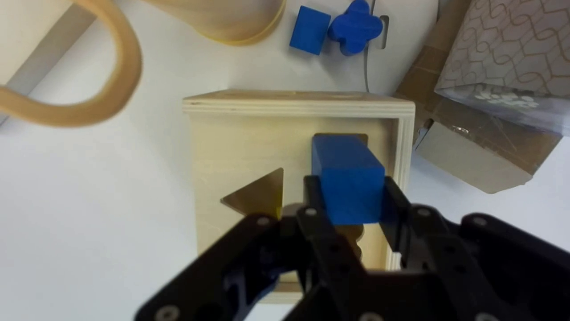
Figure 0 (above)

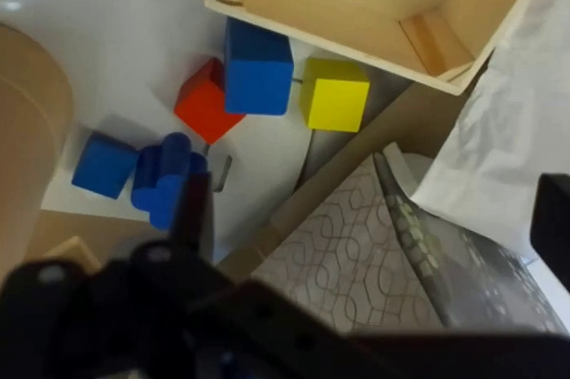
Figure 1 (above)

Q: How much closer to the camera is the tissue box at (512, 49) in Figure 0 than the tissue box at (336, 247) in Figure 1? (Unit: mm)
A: 107 mm
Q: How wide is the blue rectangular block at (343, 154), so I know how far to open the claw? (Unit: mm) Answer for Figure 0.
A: 30 mm
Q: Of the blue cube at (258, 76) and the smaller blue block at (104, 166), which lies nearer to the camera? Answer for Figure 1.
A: the blue cube
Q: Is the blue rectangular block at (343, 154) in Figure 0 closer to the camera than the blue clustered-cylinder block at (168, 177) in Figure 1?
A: yep
